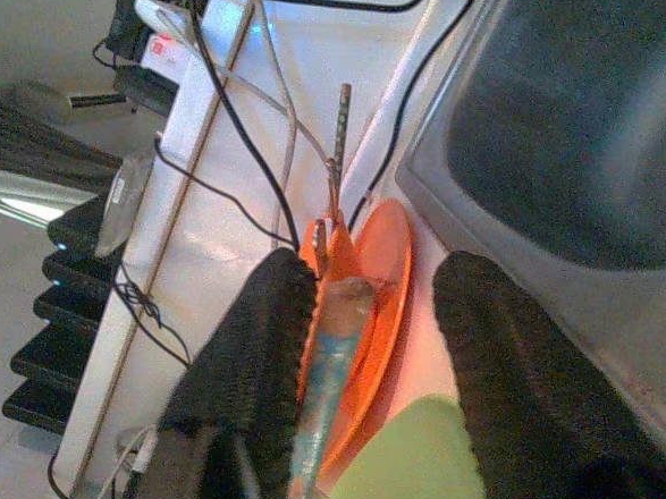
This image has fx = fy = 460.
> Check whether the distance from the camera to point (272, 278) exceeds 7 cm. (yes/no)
yes
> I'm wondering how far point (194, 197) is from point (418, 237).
28.8 cm
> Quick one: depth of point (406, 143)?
46.5 cm
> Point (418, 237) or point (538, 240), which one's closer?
point (538, 240)
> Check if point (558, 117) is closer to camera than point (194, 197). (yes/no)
yes
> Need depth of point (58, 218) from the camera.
57.8 cm
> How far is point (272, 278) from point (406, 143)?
40.5 cm
